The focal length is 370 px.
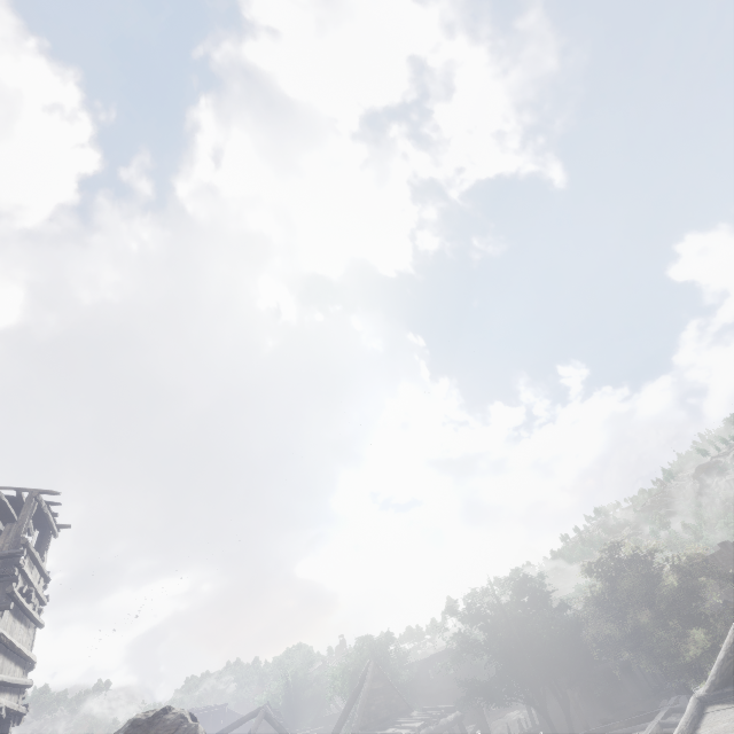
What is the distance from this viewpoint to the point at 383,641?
35.7m

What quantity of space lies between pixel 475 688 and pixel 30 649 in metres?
29.3

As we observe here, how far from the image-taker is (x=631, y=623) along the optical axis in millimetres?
22328

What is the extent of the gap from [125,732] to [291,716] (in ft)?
211

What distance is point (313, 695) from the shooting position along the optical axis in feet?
176

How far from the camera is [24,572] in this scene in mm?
11430

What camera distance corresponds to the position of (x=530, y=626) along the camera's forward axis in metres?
29.4

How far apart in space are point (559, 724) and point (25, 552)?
1599 inches

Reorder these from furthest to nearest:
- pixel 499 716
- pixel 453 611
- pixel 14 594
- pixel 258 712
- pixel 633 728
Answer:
1. pixel 499 716
2. pixel 453 611
3. pixel 258 712
4. pixel 633 728
5. pixel 14 594

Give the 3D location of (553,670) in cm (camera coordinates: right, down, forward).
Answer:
(1395, 2270, 2747)

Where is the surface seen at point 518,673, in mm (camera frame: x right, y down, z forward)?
(11536, 23289, 27859)

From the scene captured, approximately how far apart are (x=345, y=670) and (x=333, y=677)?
1464 mm

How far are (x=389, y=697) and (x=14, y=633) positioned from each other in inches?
885

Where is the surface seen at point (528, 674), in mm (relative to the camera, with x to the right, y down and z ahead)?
(12150, 23218, 27672)

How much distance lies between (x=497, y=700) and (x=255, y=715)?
58.1 ft

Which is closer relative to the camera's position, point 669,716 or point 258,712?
point 669,716

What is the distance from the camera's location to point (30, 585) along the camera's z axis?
1197cm

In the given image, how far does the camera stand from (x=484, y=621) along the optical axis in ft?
99.9

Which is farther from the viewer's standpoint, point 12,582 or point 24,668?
point 24,668

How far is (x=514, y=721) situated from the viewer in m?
55.2

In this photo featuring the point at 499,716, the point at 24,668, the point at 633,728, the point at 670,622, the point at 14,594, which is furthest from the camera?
the point at 499,716

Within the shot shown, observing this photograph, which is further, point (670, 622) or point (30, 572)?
point (670, 622)

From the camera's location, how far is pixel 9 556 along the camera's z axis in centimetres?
1109
